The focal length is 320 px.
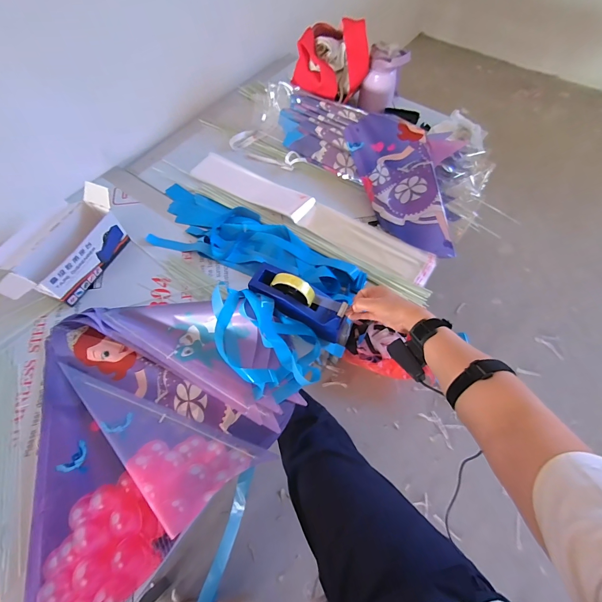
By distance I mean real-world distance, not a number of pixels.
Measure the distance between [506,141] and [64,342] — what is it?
80.58 inches

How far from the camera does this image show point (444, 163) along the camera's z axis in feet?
2.750

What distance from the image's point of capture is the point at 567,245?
1383 mm

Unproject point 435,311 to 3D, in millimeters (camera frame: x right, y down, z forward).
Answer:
(534, 41, 1258)

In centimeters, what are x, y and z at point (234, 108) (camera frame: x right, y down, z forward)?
(-23.0, -66.5, 109.6)

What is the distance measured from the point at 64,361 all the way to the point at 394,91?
118.2 centimetres

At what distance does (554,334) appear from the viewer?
1191 millimetres

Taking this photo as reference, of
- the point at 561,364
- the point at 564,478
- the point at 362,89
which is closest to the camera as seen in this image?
the point at 564,478

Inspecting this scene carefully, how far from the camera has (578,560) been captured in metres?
0.209

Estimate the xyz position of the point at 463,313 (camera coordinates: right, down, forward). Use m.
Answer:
(0.629, 0.047, 1.226)

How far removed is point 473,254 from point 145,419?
127.6cm

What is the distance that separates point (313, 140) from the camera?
2.989 feet

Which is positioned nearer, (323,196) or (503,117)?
(323,196)

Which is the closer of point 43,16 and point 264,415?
point 264,415

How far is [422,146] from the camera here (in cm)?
83.6

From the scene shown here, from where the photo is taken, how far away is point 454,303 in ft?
4.066

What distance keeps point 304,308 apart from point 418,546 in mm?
413

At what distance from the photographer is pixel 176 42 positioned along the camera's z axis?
41.21 inches

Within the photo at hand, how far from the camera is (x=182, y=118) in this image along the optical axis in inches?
44.33

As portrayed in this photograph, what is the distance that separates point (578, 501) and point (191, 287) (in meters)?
0.700

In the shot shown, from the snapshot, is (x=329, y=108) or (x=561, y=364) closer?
(x=329, y=108)

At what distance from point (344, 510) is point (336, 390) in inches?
20.29

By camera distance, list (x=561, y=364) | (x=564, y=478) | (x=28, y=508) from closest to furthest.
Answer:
(x=564, y=478), (x=28, y=508), (x=561, y=364)
